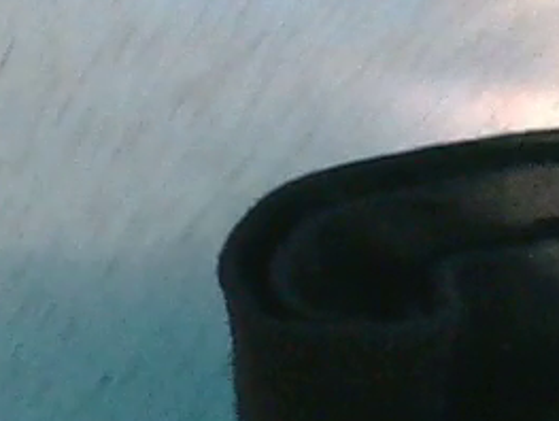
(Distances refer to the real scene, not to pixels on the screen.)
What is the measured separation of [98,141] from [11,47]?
0.030 metres

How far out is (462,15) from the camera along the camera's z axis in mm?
320

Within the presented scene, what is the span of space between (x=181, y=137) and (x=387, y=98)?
8.5 cm

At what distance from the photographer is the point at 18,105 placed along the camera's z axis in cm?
21.2

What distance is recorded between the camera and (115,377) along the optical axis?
219mm

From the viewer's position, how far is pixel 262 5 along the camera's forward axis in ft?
0.855

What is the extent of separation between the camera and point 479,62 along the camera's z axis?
323mm

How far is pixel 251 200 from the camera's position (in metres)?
0.251

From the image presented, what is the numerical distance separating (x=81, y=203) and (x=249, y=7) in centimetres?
8.2

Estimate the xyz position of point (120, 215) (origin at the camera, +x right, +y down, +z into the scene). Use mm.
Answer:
(-42, 2, 224)

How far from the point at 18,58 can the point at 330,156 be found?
0.101m

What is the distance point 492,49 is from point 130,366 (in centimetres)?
19.5

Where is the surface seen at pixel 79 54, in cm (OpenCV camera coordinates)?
(-5.1, -4.0, 22.3)

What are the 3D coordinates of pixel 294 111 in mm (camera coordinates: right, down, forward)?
(5, -31, 264)

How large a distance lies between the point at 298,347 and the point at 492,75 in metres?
0.279

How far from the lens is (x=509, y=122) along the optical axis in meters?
0.332

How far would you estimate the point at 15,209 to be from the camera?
0.208 m

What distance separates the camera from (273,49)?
0.859 ft
